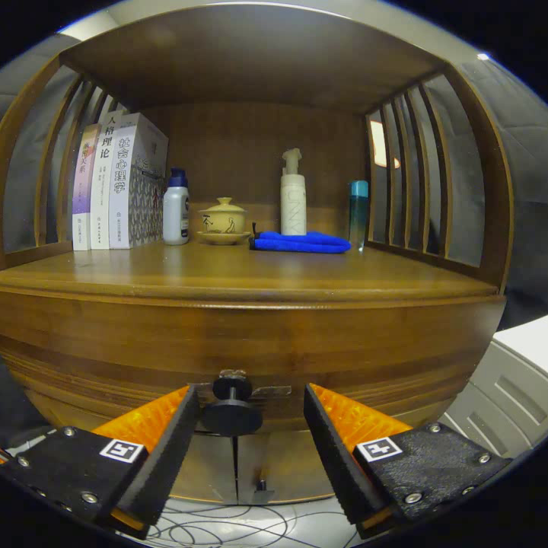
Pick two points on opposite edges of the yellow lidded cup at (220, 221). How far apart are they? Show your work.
True size ≈ 7.8 cm
Edges: (201, 221), (245, 221)
Apparent size = 245 - 201 = 44 px
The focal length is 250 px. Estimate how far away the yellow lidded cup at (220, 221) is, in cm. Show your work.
Depth = focal length * true size / apparent size = 250 * 7.8 / 44 = 44.3 cm
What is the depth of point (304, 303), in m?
0.135
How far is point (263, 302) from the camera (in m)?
0.136
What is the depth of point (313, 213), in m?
0.542
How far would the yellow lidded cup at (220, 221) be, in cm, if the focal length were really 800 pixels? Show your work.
Depth = focal length * true size / apparent size = 800 * 7.8 / 44 = 141.8 cm
